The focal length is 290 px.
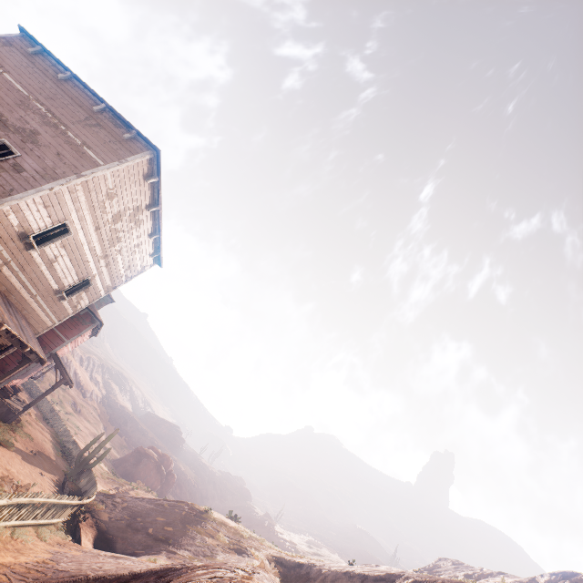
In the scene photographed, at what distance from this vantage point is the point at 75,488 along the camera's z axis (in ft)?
54.1

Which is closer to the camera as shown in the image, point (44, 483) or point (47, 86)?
point (47, 86)

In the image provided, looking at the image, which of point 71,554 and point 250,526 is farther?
point 250,526

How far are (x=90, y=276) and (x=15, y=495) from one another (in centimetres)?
904

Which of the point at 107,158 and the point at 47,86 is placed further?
the point at 47,86

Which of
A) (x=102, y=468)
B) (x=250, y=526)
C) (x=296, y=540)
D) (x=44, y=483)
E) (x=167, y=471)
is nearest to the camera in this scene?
(x=44, y=483)

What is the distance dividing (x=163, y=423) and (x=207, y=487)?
1789 centimetres

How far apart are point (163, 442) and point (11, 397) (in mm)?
59152

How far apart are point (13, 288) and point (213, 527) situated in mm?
16803

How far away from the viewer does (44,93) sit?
11.4m

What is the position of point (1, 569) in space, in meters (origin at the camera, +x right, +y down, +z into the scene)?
(-6.86, 6.58, 6.89)

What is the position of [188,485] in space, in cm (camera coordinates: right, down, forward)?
(-2192, 4105, 6181)

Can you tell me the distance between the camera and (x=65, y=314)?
1473cm

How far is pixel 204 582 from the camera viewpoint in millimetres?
4359

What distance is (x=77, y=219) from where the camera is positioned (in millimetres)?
11250

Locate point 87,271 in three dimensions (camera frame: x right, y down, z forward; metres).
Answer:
(-9.63, -0.93, 13.79)

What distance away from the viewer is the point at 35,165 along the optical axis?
9.73 m

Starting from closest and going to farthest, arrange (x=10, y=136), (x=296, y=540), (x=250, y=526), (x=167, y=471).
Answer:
(x=10, y=136) → (x=167, y=471) → (x=250, y=526) → (x=296, y=540)

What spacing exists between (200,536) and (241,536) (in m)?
3.38

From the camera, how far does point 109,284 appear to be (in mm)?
15883

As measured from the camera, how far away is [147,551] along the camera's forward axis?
531 inches

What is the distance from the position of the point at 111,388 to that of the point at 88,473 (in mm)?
60472

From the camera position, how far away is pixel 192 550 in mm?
14453
